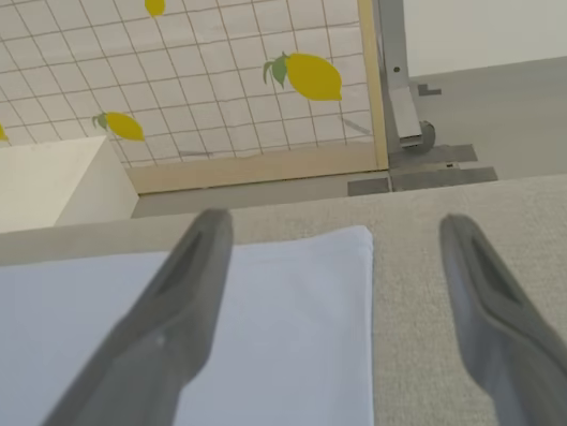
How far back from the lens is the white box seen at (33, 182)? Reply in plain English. Along the camera's viewing axis, the white box seen at (33, 182) is 873 mm out.
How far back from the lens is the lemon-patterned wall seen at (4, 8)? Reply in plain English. Along the camera's viewing axis, the lemon-patterned wall seen at (4, 8) is 780 mm out.
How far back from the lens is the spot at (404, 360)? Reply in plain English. Along the camera's viewing axis, the spot at (404, 360) is 264 mm out.
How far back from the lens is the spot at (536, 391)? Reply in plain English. Along the camera's viewing axis, the spot at (536, 391) is 70 mm out.
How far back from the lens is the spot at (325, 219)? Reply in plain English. Along the camera's viewing axis, the spot at (325, 219) is 359 mm out.
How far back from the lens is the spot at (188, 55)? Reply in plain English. Along the camera's viewing axis, the spot at (188, 55) is 808 mm out.
